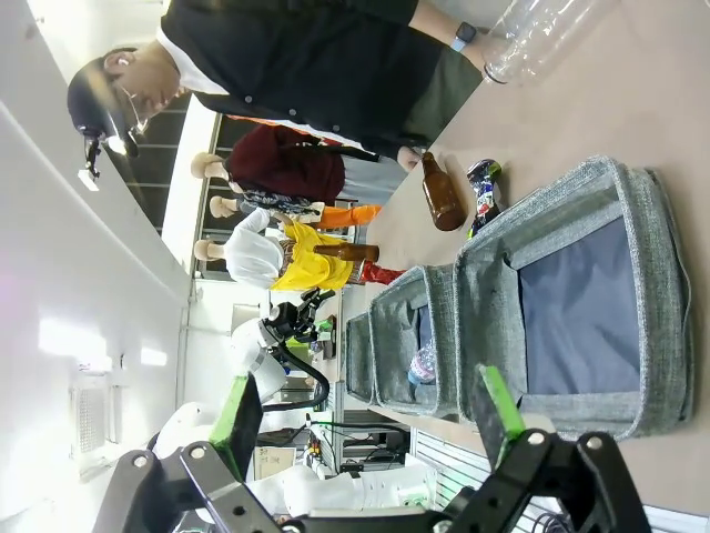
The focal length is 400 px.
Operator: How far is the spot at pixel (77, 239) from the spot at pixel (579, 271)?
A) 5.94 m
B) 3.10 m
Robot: B
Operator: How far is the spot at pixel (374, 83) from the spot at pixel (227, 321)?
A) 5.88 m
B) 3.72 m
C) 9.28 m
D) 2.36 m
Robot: A
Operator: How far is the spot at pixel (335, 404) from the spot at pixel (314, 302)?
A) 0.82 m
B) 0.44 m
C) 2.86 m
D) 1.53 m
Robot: D
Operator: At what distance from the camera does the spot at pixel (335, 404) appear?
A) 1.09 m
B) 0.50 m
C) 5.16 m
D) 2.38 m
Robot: D
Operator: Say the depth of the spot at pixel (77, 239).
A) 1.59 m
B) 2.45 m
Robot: B
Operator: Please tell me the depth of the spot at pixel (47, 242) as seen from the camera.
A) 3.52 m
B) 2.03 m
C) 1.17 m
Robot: B
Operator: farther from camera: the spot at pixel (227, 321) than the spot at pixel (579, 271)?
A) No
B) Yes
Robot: B
